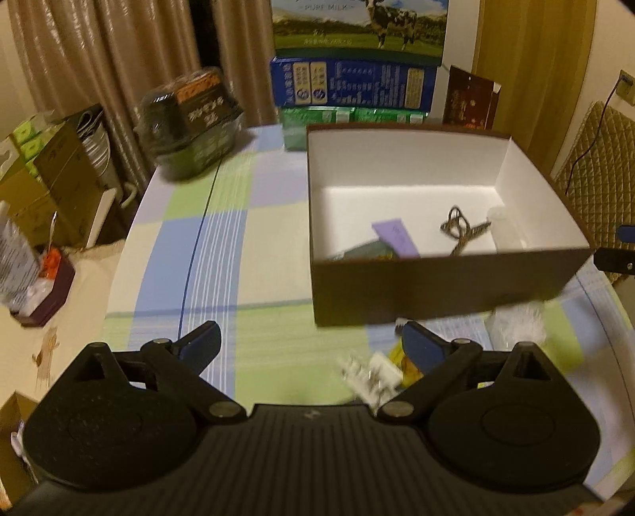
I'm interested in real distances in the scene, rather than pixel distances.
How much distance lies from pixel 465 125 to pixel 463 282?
456 millimetres

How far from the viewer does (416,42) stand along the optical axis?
1.185ft

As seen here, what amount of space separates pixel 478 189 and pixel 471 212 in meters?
0.07

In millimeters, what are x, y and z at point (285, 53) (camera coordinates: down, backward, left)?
(-328, -406, 43)

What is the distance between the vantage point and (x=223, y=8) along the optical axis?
3.011ft

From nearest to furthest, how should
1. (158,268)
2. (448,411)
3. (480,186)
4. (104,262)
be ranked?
(448,411)
(158,268)
(480,186)
(104,262)

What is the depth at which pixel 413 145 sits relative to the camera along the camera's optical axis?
1.356ft

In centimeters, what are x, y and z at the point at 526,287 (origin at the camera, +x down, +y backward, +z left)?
(4.1, -28.0, -25.3)

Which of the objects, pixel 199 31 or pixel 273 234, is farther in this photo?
pixel 199 31

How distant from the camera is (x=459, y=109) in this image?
525 millimetres

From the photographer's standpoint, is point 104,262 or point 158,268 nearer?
point 158,268

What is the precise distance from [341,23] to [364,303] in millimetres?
411

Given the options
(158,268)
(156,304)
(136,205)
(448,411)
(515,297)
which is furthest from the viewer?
(136,205)

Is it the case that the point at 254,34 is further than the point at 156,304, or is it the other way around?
the point at 254,34

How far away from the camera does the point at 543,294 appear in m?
0.30

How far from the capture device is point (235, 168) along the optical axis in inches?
20.98

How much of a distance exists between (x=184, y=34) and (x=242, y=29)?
270mm

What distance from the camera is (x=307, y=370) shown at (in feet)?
0.97

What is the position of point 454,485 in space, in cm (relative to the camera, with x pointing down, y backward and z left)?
(4.1, -3.5, -2.5)

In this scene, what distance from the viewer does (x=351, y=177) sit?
1.517 ft

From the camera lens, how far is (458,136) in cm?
39.6

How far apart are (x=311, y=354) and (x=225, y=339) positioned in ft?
0.33

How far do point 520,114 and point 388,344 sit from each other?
2.681ft
